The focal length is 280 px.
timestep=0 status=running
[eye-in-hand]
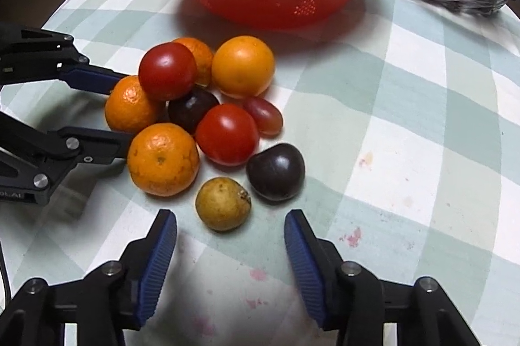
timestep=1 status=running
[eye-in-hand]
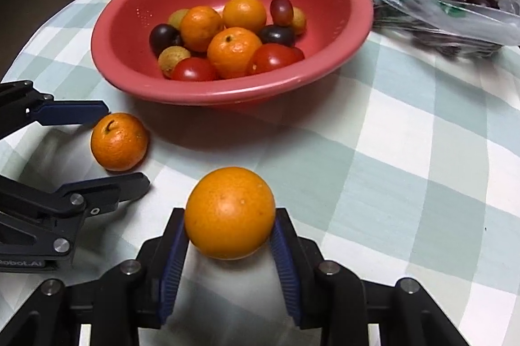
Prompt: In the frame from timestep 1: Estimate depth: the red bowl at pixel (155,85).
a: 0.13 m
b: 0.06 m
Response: a

